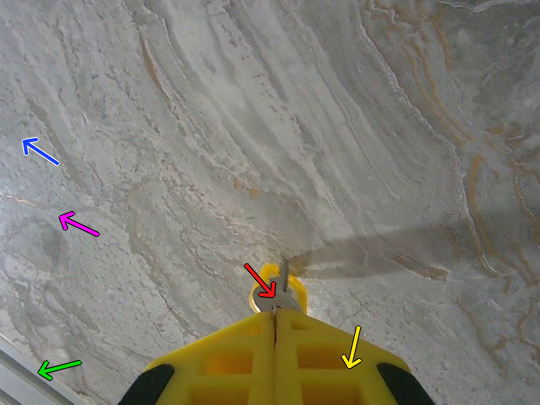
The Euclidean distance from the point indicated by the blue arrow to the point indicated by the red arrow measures 5.2 in.
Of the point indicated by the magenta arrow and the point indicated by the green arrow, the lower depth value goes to the point indicated by the magenta arrow.
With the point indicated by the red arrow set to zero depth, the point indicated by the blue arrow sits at 1.7 in.
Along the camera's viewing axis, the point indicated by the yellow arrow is 2.6 in out.
